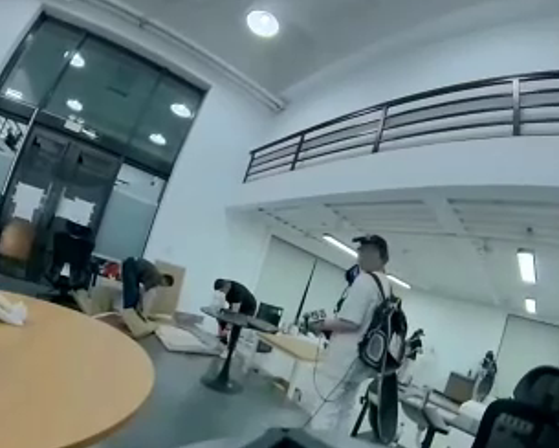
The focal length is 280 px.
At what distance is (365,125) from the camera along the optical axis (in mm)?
3386

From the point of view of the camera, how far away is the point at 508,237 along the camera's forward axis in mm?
2764

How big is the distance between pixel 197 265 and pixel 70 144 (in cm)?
292.1

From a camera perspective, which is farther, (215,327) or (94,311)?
(215,327)

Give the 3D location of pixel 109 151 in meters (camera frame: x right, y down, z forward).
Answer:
(-2.691, -1.260, 4.162)

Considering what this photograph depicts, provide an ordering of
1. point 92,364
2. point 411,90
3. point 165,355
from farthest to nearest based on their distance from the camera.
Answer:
point 411,90 → point 165,355 → point 92,364

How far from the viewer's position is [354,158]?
125.60 inches

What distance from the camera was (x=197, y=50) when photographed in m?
4.513

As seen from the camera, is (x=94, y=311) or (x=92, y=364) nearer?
(x=92, y=364)

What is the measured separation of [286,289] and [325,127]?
354.9cm

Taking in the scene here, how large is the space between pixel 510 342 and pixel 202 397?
5.689 m

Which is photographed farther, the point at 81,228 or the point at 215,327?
the point at 215,327

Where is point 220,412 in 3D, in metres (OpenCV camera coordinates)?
(-0.497, 1.488, 1.862)

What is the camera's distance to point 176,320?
14.574 ft

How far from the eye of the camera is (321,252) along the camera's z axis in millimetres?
6120

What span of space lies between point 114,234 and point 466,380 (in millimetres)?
6977

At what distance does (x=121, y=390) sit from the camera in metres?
0.509

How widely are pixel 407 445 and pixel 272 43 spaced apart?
543.6cm

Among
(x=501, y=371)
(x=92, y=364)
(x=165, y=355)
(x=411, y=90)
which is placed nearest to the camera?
(x=92, y=364)

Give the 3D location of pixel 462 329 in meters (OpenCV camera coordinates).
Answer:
(3.745, 1.969, 4.660)

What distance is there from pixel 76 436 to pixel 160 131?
5.036 meters

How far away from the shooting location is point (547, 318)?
3827 millimetres

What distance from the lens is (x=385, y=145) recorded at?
309.6 cm
